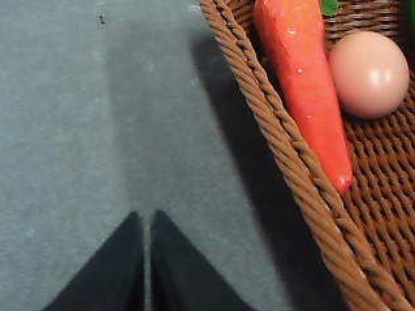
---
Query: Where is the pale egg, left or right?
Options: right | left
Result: right
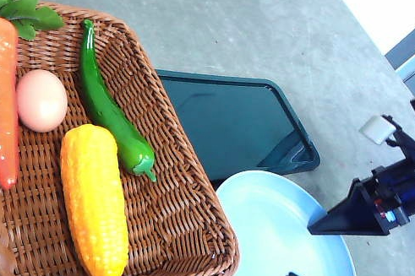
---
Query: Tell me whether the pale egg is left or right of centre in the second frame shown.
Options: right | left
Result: left
